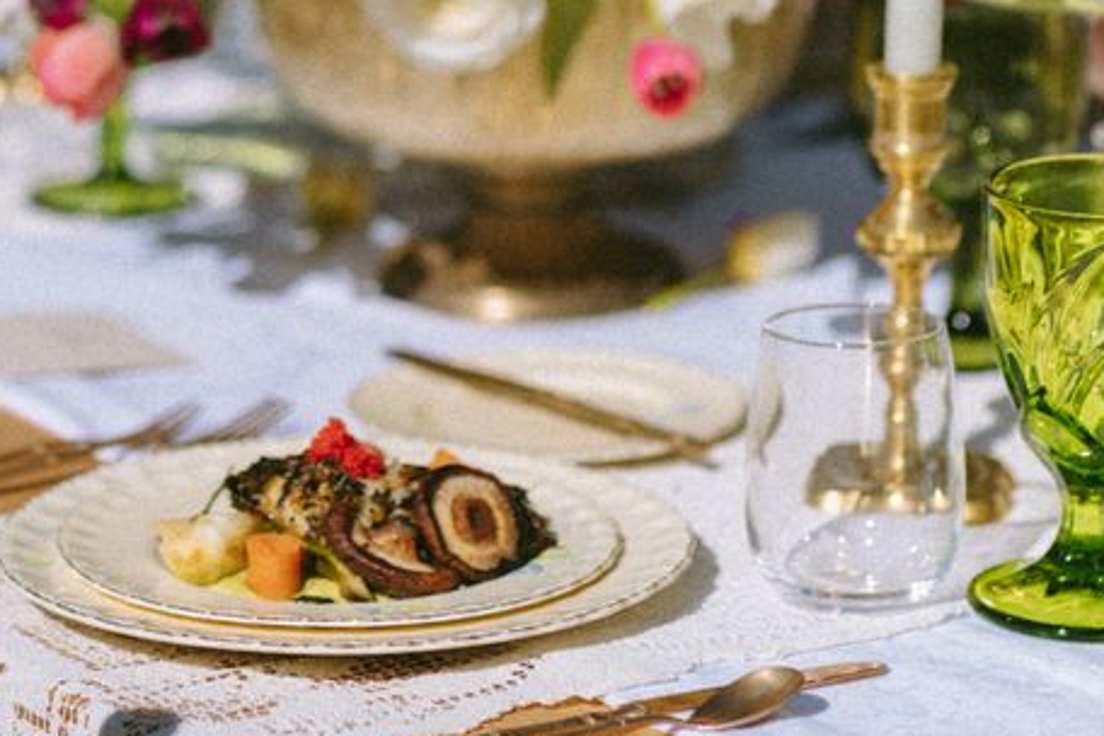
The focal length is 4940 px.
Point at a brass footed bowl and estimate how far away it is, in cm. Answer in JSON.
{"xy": [514, 134], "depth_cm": 237.3}
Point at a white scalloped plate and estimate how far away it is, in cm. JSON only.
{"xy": [328, 640], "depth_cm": 186.0}
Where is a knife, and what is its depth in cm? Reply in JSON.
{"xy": [584, 720], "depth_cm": 181.1}
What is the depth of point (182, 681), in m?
1.862
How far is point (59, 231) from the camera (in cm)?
257.4
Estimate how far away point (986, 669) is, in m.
1.884
